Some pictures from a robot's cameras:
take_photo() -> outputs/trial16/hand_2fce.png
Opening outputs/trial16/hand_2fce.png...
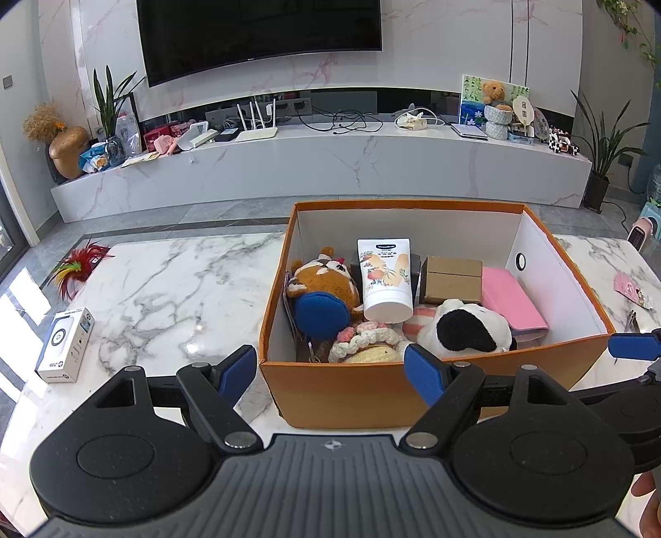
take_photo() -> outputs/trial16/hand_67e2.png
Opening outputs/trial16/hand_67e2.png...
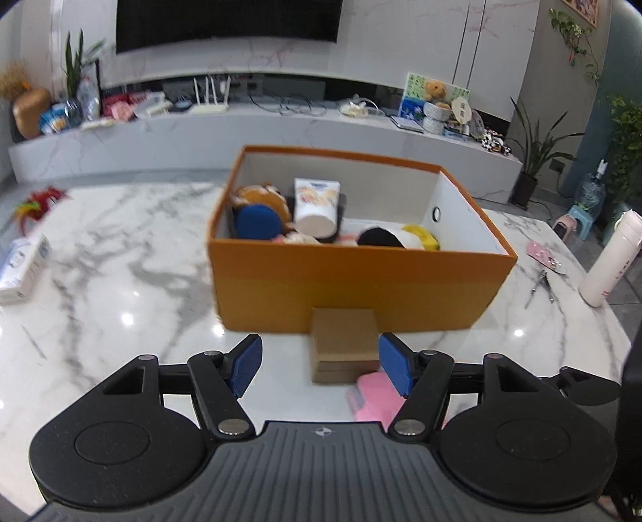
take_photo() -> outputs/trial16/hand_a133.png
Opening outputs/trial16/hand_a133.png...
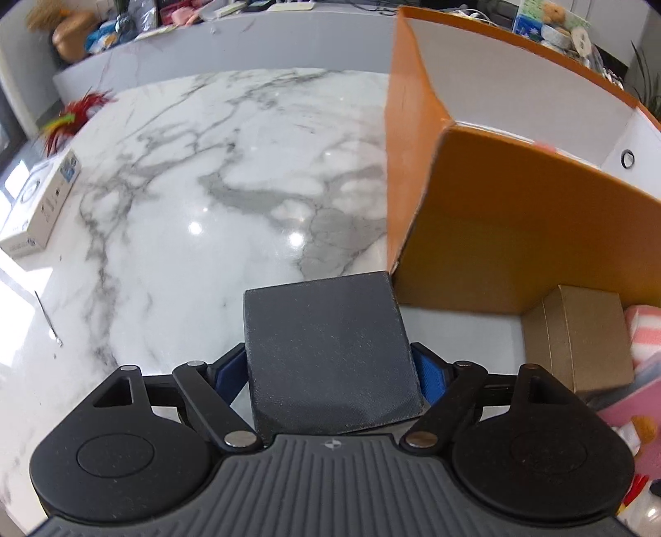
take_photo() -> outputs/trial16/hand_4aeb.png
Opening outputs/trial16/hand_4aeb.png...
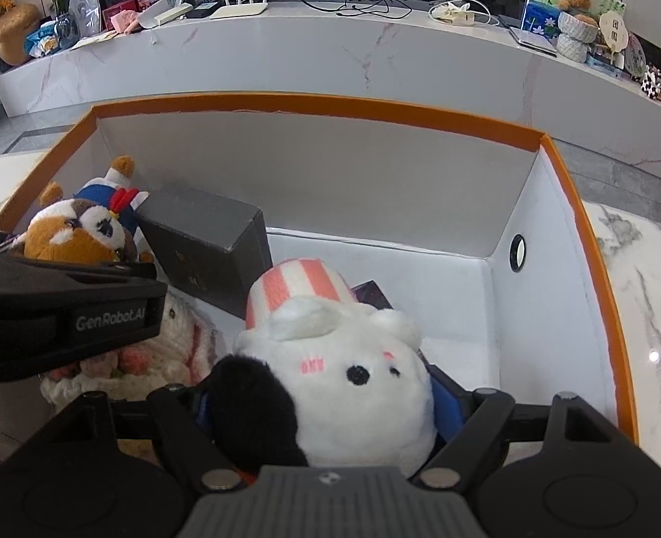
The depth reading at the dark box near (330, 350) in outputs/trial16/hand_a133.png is 4.8 inches.
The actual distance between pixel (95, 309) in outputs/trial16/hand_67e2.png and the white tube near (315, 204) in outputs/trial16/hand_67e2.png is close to 11.5 inches.
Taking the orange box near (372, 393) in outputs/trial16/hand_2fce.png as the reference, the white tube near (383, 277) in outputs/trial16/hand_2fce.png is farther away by 2.6 inches.
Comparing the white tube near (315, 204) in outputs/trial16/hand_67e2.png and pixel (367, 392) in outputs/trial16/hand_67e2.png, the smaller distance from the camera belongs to pixel (367, 392) in outputs/trial16/hand_67e2.png.
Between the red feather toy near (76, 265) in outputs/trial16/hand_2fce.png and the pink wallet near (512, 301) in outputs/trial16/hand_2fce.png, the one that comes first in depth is the pink wallet.
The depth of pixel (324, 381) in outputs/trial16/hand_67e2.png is 10.2 inches.
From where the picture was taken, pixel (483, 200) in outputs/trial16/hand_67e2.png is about 62.9 inches away.
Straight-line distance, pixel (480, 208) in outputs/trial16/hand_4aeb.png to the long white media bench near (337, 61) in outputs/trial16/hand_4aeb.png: 44.0 inches.
